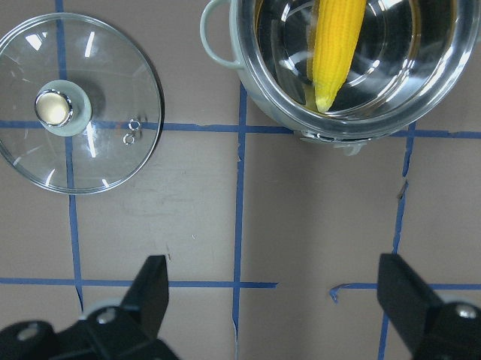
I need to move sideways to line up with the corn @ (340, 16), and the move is 3.2 in right.
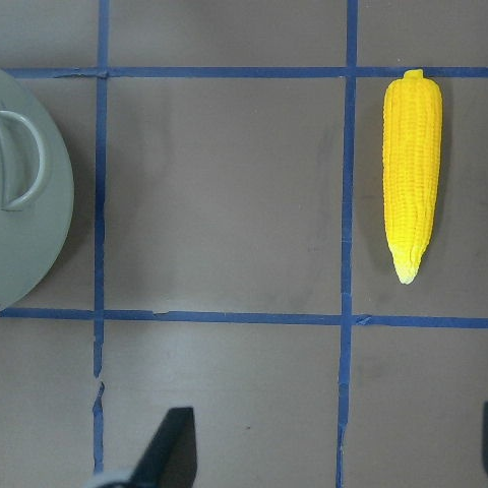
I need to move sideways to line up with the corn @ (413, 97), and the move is 3.2 in right.
